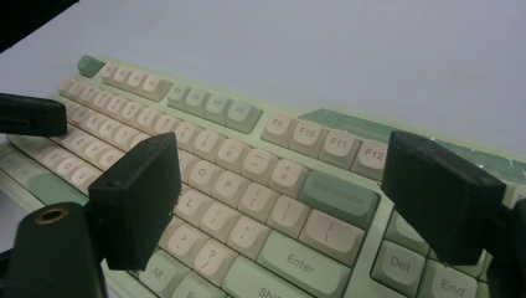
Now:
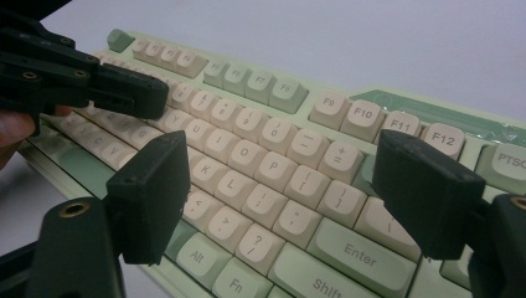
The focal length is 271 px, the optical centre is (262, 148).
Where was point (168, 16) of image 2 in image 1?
[139, 38]
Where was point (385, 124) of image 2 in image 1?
[325, 142]
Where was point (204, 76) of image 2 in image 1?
[168, 100]
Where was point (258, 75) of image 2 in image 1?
[216, 98]
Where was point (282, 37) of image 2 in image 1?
[246, 57]
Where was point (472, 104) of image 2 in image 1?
[413, 116]
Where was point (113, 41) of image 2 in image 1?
[83, 67]
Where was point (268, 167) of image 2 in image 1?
[223, 185]
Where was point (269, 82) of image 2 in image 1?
[226, 105]
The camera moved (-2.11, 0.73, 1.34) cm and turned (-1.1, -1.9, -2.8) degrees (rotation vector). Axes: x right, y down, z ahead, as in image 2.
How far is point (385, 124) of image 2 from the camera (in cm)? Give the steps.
Match in image 1: (325, 142)
Lens distortion: small
With the camera's turn undone = (325, 142) rotated by (1.1, 1.9, 2.8) degrees = (335, 140)
Shift in x = 335 − 385 = -50 px
Pixels from centre = 335 − 262 = 73 px
Depth = (focal length × move right − pixels from centre × move ahead) ÷ shift = (271 × (-2.11) − 73 × 1.34) ÷ (-50) = (-571.81 − 97.82) ÷ (-50) = -669.63 ÷ (-50) = 13.4 cm
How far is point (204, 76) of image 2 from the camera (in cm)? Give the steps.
Match in image 1: (168, 100)
Lens distortion: small
With the camera's turn undone = (168, 100) rotated by (1.1, 1.9, 2.8) degrees = (180, 91)
Shift in x = 180 − 204 = -24 px
Pixels from centre = 180 − 262 = -82 px
Depth = (focal length × move right − pixels from centre × move ahead) ÷ shift = (271 × (-2.11) − (-82) × 1.34) ÷ (-24) = (-571.81 − (-109.88)) ÷ (-24) = -461.93 ÷ (-24) = 19.2 cm
